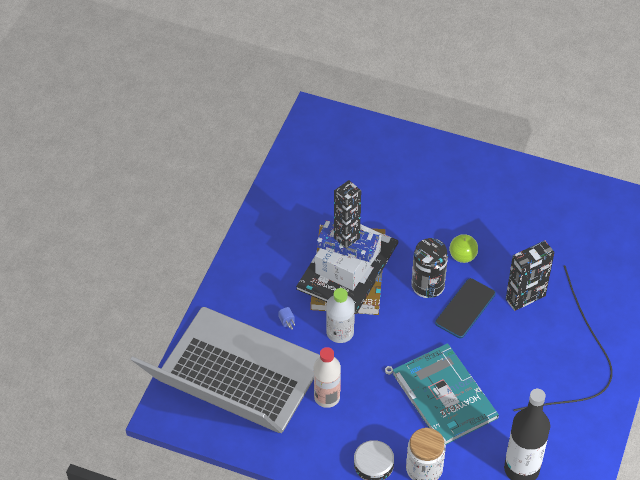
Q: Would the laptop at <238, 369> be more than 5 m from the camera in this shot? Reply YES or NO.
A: NO
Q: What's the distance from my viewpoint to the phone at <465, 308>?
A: I'd estimate 3.41 m.
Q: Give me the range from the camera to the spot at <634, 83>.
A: Somewhere near 5.05 m.
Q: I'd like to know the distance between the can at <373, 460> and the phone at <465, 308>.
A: The distance is about 0.46 m.
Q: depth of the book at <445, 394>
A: Approximately 3.26 m.
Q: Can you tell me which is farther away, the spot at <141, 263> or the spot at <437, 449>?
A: The spot at <141, 263> is deeper.
